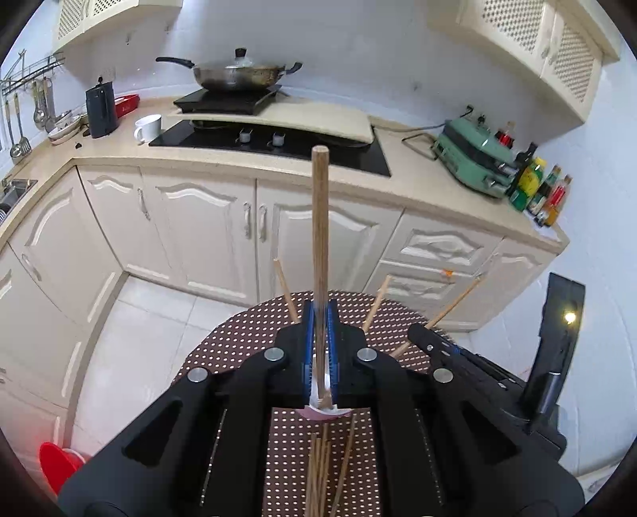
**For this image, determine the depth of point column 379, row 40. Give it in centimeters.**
~69.9 centimeters

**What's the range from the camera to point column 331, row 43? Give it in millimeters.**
~733 millimeters

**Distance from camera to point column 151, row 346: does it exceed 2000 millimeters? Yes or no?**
no

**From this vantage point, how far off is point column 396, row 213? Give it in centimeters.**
~63.5 centimeters

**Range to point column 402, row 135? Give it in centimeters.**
~92.5 centimeters

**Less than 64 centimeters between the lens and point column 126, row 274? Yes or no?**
no

